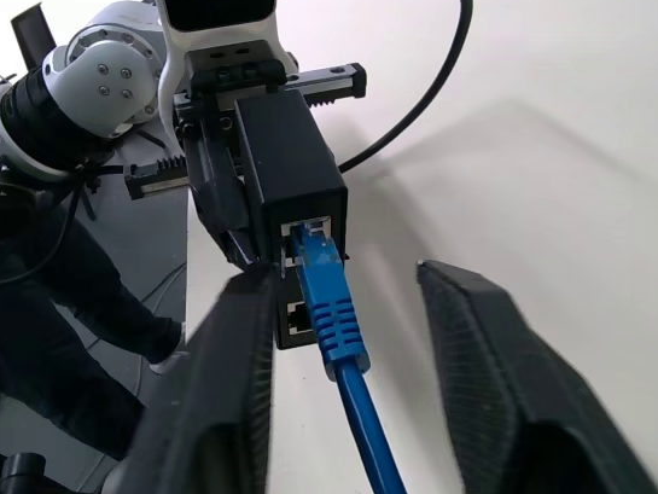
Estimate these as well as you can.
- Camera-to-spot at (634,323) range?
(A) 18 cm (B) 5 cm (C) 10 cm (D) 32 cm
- (A) 18 cm
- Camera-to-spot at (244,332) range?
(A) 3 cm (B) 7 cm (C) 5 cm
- (B) 7 cm
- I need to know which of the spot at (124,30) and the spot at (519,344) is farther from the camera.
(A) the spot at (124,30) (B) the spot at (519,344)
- (A) the spot at (124,30)
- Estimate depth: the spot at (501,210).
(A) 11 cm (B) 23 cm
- (B) 23 cm
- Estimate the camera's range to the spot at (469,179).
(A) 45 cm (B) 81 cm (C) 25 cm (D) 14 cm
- (C) 25 cm
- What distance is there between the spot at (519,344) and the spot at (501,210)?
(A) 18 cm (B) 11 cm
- (A) 18 cm
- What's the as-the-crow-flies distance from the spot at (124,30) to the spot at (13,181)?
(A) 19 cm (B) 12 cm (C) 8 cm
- (B) 12 cm
